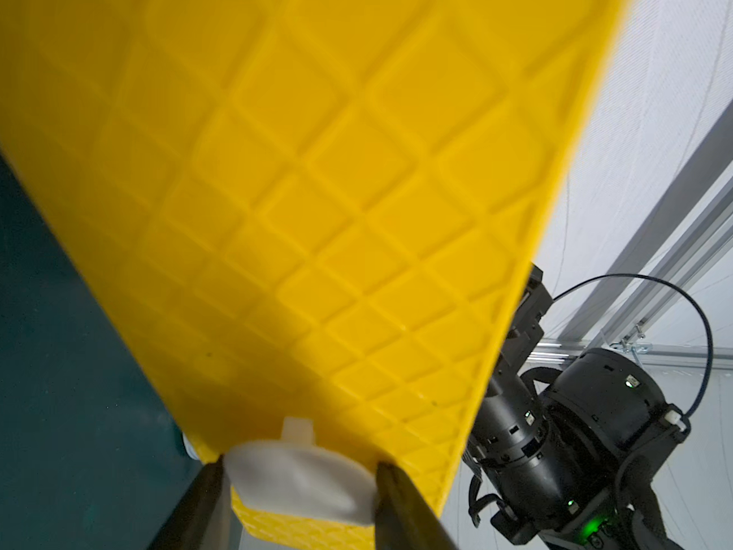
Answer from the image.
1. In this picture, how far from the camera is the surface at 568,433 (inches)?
11.2in.
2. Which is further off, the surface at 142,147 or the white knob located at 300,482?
The white knob located at 300,482.
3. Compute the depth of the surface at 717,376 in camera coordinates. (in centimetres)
77.4cm.
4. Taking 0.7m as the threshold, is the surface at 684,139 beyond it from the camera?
No.
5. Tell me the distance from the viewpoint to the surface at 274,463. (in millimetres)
79mm.
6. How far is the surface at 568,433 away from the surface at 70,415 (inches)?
13.0in.
